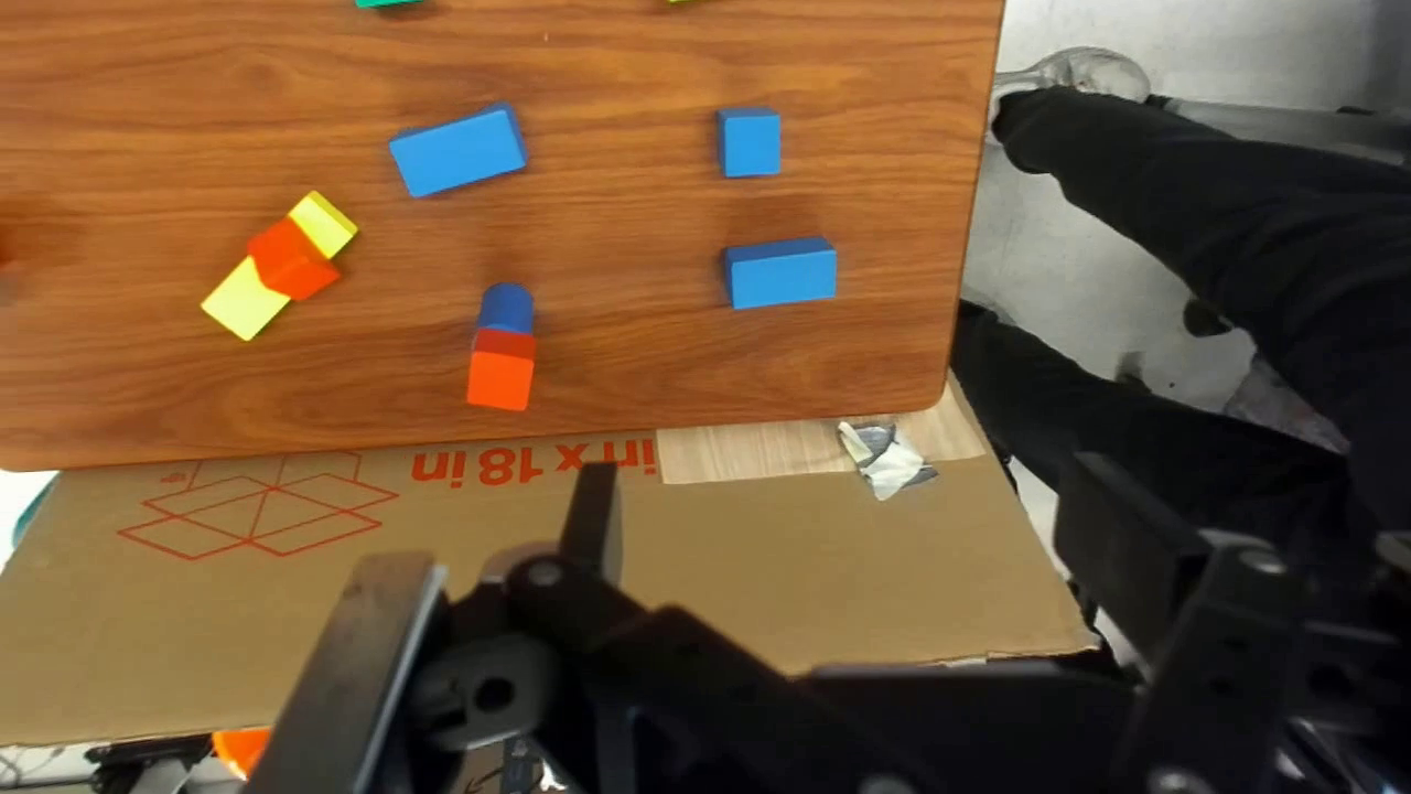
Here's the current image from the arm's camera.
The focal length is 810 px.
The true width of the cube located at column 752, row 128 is 0.031 m.
